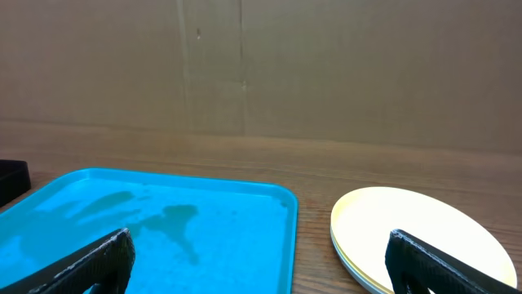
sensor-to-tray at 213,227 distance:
36.0 centimeters.
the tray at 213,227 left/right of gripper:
Left.
